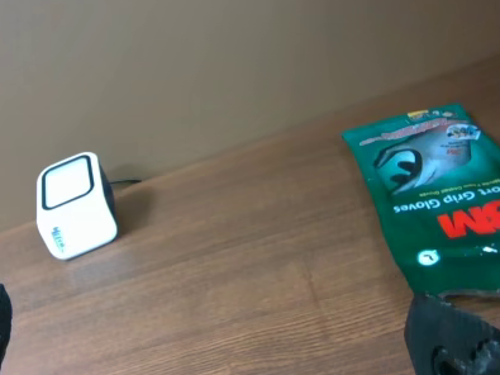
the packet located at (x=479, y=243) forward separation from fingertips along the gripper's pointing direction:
0.182 m
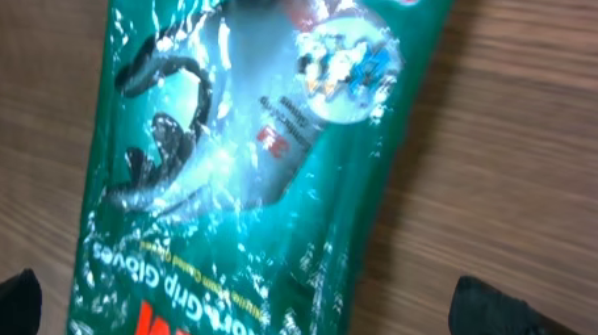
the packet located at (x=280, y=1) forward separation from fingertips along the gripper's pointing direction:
0.079 m
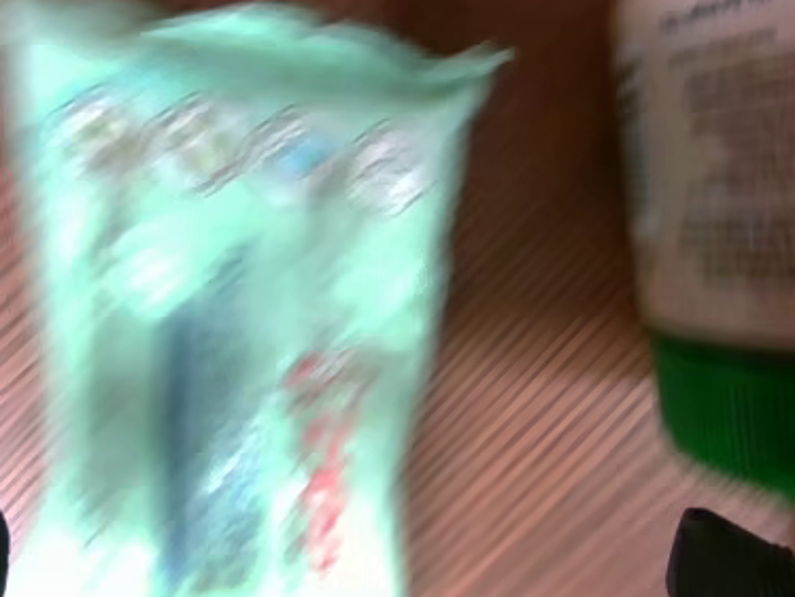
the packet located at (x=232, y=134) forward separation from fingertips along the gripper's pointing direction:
0.051 m
